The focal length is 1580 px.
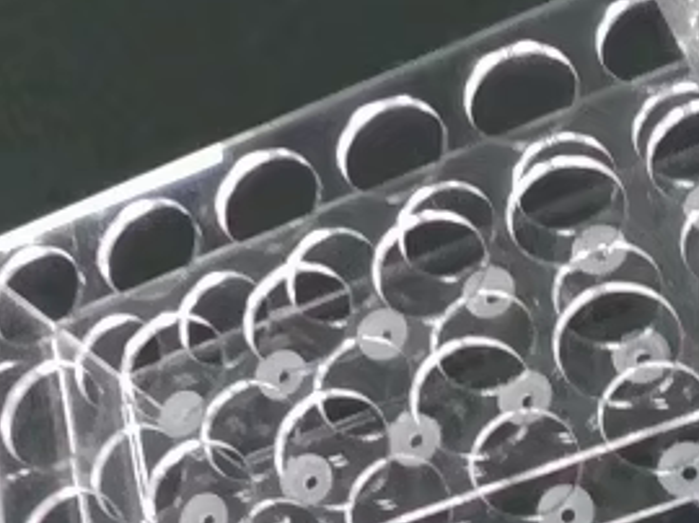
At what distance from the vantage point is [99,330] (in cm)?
32.0

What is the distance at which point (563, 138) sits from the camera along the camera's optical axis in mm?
310

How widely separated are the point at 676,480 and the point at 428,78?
8.8cm

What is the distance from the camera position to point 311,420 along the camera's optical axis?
0.320 m

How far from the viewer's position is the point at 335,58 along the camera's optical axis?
372 mm

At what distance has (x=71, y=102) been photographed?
0.394 m

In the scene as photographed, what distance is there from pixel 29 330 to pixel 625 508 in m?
0.116

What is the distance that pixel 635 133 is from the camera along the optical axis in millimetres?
311

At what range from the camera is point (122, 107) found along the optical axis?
388 mm

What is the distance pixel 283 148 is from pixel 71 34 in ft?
0.448

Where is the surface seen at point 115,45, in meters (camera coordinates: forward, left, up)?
(0.397, 0.059, 0.055)

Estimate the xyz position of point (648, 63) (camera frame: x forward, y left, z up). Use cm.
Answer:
(33.3, -6.2, 4.1)

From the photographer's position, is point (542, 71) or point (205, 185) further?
point (542, 71)

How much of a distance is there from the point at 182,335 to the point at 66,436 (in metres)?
0.045

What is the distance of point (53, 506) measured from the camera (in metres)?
0.276

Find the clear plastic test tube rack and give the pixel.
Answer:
[500,425]
